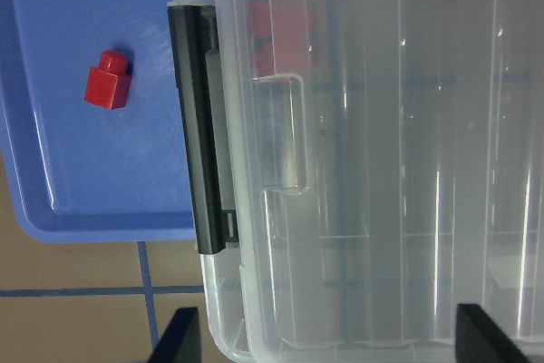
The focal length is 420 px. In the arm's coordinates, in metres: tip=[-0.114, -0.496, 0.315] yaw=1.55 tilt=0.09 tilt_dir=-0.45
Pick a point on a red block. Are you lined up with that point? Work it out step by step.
Red block: at (107, 84)
Spot straight below the gripper: (315, 161)
Gap right in the picture ≈ -0.213 m
Gap up in the picture ≈ 0.091 m
Picture right, in the arm's axes = (cos(yaw), sin(yaw)) = (cos(1.55), sin(1.55)) = (0.021, 1.000)
Picture up, in the arm's axes = (-sin(yaw), cos(yaw)) = (-1.000, 0.021)
Move = gap right * picture right + gap up * picture up = -0.213 * (0.021, 1.000) + 0.091 * (-1.000, 0.021) = (-0.095, -0.211) m
Goal = tip + move = (-0.114, -0.496) + (-0.095, -0.211) = (-0.209, -0.707) m
Distance to move = sqrt((-0.095)^2 + (-0.211)^2) = 0.231 m
Lined up (within 0.02 m)? 0.231 >= 0.02, so no
